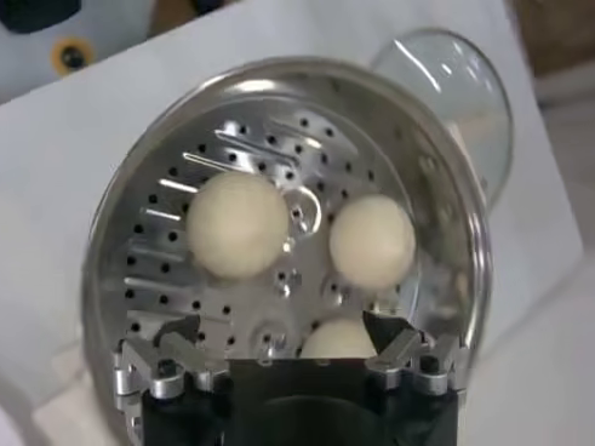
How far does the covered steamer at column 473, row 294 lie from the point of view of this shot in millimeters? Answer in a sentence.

I can't find the covered steamer in this picture.

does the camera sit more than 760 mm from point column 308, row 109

no

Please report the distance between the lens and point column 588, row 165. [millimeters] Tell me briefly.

1043 mm from the camera.

